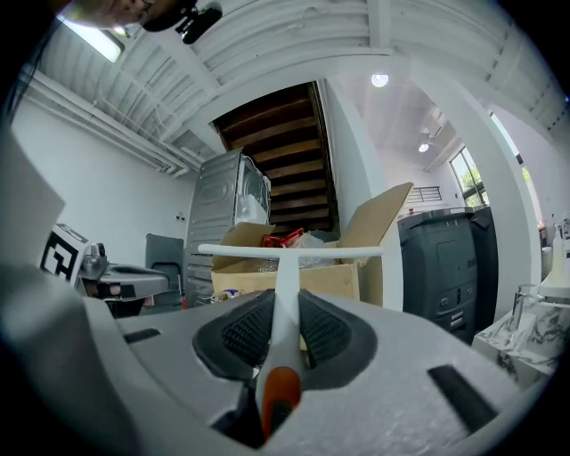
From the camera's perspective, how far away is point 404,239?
0.623 m

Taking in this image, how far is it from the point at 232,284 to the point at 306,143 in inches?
65.93

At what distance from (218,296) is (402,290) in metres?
0.727

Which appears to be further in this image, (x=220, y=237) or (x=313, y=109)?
(x=313, y=109)

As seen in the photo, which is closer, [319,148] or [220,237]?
[220,237]

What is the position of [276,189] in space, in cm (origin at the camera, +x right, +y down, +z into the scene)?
(-15.3, -54.6, 204.6)

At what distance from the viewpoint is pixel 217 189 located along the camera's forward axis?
93.5 centimetres

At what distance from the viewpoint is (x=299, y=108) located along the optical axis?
3.958ft

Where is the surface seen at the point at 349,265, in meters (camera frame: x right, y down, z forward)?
(0.158, 0.104, 0.310)

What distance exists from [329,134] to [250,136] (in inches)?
41.96

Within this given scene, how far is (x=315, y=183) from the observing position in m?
1.851

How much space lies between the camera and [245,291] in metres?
0.406

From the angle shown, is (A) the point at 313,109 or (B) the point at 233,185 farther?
(A) the point at 313,109

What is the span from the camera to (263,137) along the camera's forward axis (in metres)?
1.470

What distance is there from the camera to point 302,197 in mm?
2105

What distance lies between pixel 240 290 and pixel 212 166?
3.500 feet

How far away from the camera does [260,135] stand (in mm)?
1488
